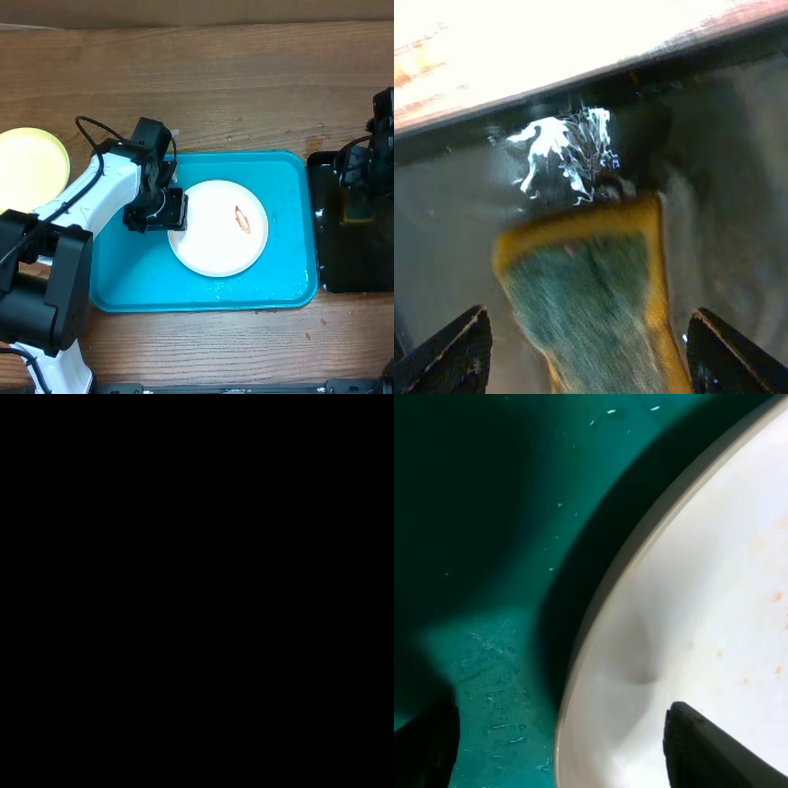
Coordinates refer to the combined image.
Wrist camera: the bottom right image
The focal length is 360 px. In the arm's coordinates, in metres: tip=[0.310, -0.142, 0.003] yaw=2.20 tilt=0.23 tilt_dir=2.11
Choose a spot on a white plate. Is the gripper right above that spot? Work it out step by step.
White plate: at (758, 591)
Going straight down, the gripper lands at: (552, 695)
Error right in the picture ≈ 0.059 m
Error up in the picture ≈ 0.027 m
Picture right, in the arm's axes = (cos(yaw), sin(yaw)) = (cos(2.20), sin(2.20)) = (-0.589, 0.808)
Picture up, in the arm's axes = (-sin(yaw), cos(yaw)) = (-0.808, -0.589)
Move = error right × picture right + error up × picture up = 0.059 × (-0.589, 0.808) + 0.027 × (-0.808, -0.589) = (-0.057, 0.032) m
Target = tip + move = (0.310, -0.142) + (-0.057, 0.032) = (0.253, -0.110) m
Distance to move = √((-0.057)² + 0.032²) = 0.065 m
Lined up (within 0.02 m)? 0.065 ≥ 0.02, so no
